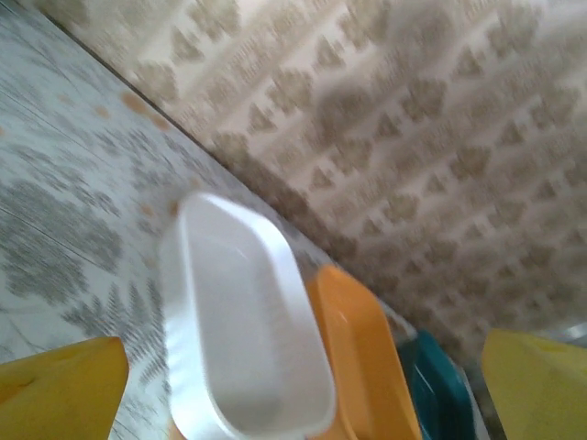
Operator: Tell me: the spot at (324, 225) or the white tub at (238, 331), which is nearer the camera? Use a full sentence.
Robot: Comparing the spot at (324, 225) with the white tub at (238, 331), the nearer to the camera is the white tub at (238, 331).
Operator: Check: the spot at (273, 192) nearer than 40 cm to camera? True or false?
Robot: False
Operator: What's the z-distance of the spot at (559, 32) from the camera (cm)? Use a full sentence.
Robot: The z-distance from the camera to the spot at (559, 32) is 46.7 cm.
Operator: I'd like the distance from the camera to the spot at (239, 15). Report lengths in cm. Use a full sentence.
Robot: The distance between the lens and the spot at (239, 15) is 45.9 cm.
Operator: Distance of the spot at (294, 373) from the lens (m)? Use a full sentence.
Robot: The distance between the lens and the spot at (294, 373) is 0.370 m.
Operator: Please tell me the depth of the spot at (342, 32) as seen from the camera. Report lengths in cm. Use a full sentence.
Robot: The camera sees the spot at (342, 32) at a depth of 47.0 cm.
